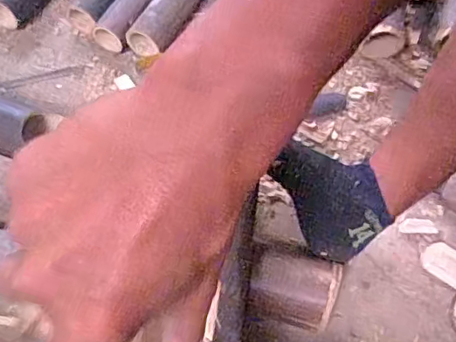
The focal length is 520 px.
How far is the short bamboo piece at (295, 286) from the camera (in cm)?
60.1
